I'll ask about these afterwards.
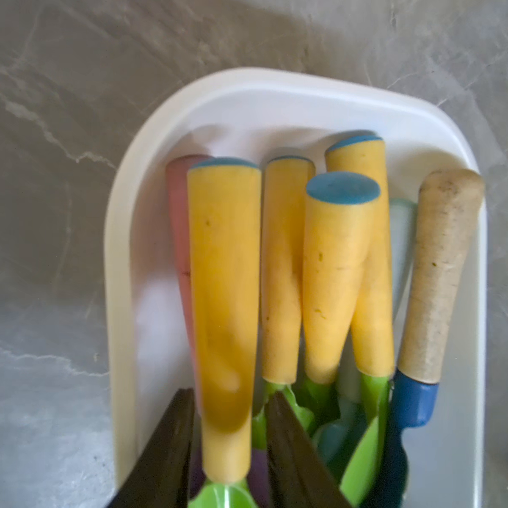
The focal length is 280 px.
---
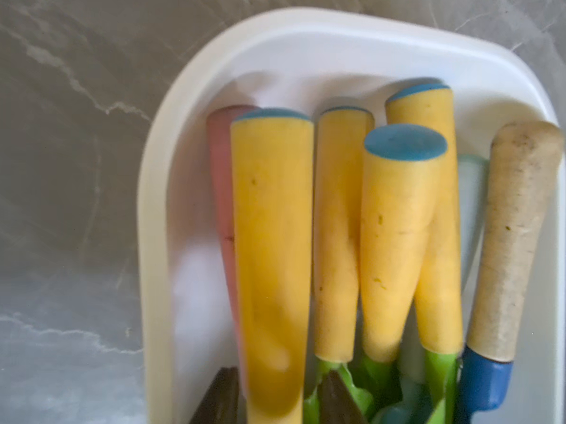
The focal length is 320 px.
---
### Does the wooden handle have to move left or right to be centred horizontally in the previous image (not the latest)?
Left

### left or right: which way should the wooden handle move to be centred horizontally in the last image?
Left

